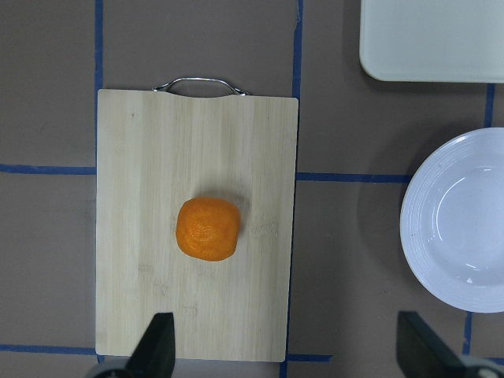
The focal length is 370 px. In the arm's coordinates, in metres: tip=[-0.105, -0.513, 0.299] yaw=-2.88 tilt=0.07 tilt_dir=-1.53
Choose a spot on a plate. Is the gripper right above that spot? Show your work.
Plate: at (452, 212)
Where the gripper would land: (262, 225)
Error right in the picture ≈ 0.238 m
Error up in the picture ≈ 0.010 m
Picture right, in the arm's axes = (cos(yaw), sin(yaw)) = (cos(-2.88), sin(-2.88)) = (-0.966, -0.259)
Picture up, in the arm's axes = (-sin(yaw), cos(yaw)) = (0.259, -0.966)
Move = error right * picture right + error up * picture up = 0.238 * (-0.966, -0.259) + 0.010 * (0.259, -0.966) = (-0.227, -0.071) m
Target = tip + move = (-0.105, -0.513) + (-0.227, -0.071) = (-0.332, -0.584) m
Distance to move = sqrt((-0.227)^2 + (-0.071)^2) = 0.238 m
Lined up (within 0.02 m)? 0.238 >= 0.02, so no
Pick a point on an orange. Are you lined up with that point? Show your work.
Orange: at (207, 230)
Where the gripper would land: (262, 225)
Error right in the picture ≈ -0.060 m
Error up in the picture ≈ 0.007 m
Picture right, in the arm's axes = (cos(yaw), sin(yaw)) = (cos(-2.88), sin(-2.88)) = (-0.966, -0.259)
Picture up, in the arm's axes = (-sin(yaw), cos(yaw)) = (0.259, -0.966)
Move = error right * picture right + error up * picture up = -0.060 * (-0.966, -0.259) + 0.007 * (0.259, -0.966) = (0.060, 0.009) m
Target = tip + move = (-0.105, -0.513) + (0.060, 0.009) = (-0.045, -0.504) m
Distance to move = sqrt(0.060^2 + 0.009^2) = 0.061 m
Lined up (within 0.02 m)? 0.061 >= 0.02, so no
